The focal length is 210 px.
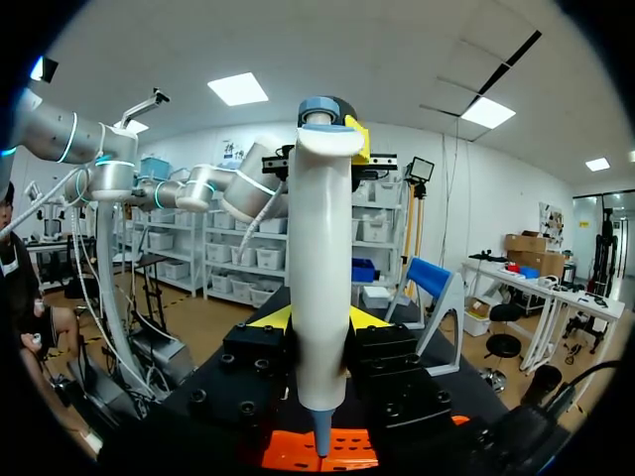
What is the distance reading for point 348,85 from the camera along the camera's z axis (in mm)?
1872

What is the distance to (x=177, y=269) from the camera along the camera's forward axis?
8.335 ft

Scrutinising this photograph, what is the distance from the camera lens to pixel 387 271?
8.694 ft

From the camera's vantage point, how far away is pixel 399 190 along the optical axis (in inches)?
85.96

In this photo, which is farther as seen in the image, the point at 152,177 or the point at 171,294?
the point at 152,177

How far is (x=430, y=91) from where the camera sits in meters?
1.672

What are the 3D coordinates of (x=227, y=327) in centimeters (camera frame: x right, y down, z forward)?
(-95.4, 97.4, 181.3)

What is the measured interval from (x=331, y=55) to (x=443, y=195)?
89.99 inches

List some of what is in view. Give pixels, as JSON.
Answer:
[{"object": "orange bin", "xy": [289, 455]}, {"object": "pipette", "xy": [319, 249]}]

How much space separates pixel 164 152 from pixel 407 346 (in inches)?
179.80

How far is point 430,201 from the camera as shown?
2597 millimetres

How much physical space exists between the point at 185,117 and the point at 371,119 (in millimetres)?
2863

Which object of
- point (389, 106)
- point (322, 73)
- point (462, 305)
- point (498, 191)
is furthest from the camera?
point (498, 191)

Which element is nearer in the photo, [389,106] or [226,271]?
[389,106]

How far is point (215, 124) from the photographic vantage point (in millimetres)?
2800

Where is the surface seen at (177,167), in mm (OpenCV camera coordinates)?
(-2584, -1158, 2961)

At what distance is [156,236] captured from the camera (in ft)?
8.183

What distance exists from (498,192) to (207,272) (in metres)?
4.632
